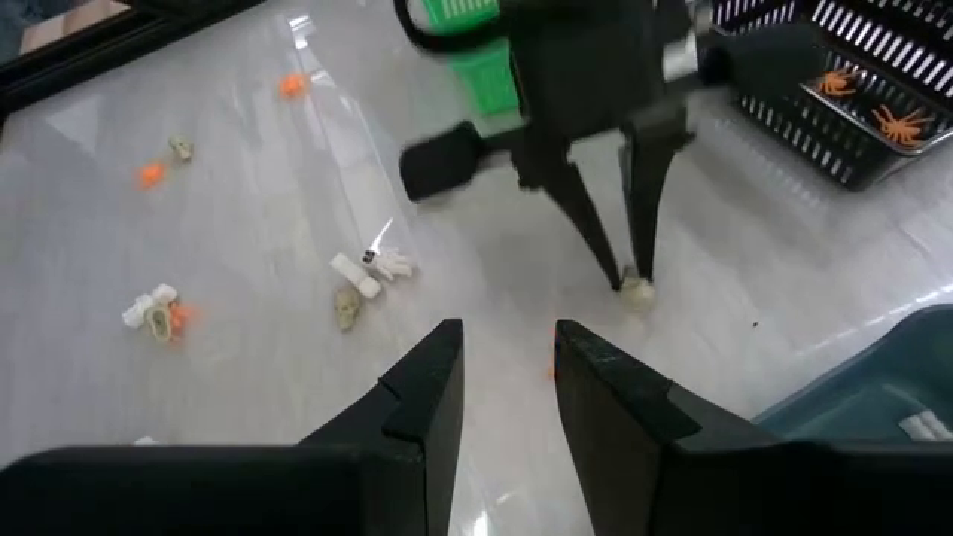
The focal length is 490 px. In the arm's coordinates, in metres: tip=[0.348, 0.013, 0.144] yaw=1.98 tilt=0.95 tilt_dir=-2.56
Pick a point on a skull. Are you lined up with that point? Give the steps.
Skull: at (641, 291)
Going straight down, the gripper lands at: (570, 466)
Error right in the picture: about 0.047 m
Error up in the picture: about 0.085 m
Picture right, in the arm's axes = (cos(yaw), sin(yaw)) = (cos(1.98), sin(1.98)) = (-0.398, 0.917)
Picture up, in the arm's axes = (-sin(yaw), cos(yaw)) = (-0.917, -0.398)
Move = error right * picture right + error up * picture up = 0.047 * (-0.398, 0.917) + 0.085 * (-0.917, -0.398) = (-0.097, 0.009) m
New position = tip + move = (0.348, 0.013) + (-0.097, 0.009) = (0.251, 0.022) m
Length of the move = sqrt((-0.097)^2 + 0.009^2) = 0.097 m
Lined up (within 0.02 m)? 0.097 >= 0.02, so no
